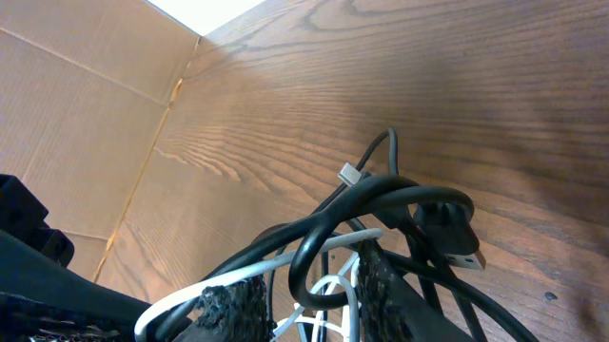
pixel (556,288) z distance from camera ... 15.4 centimetres.
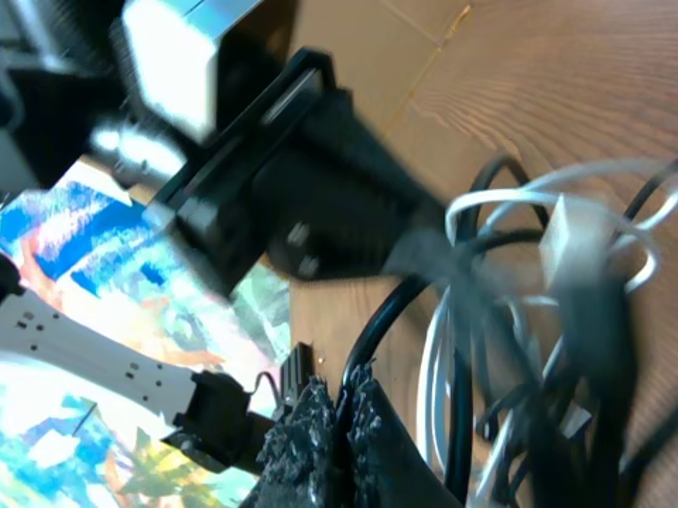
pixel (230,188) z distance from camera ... 15.5 centimetres.
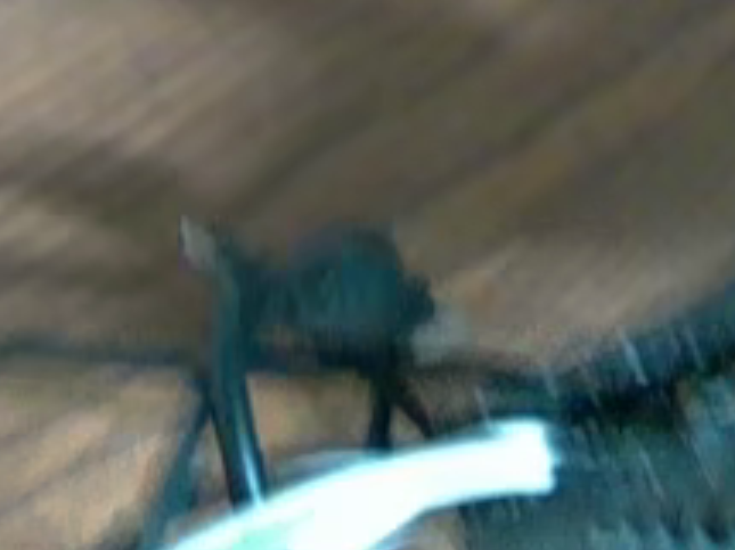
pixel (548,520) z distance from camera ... 13.8 centimetres.
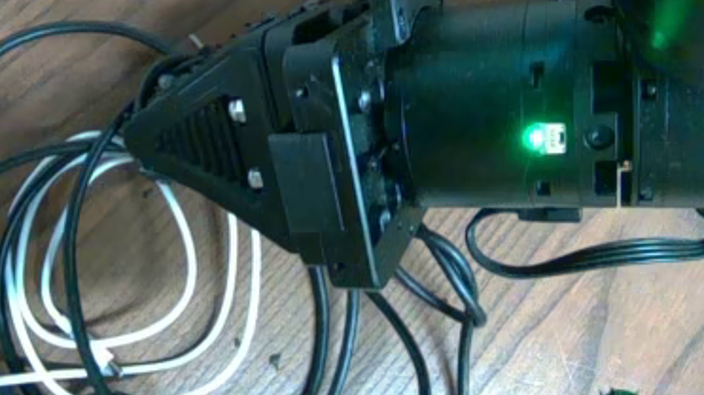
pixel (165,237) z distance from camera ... 24.0 centimetres.
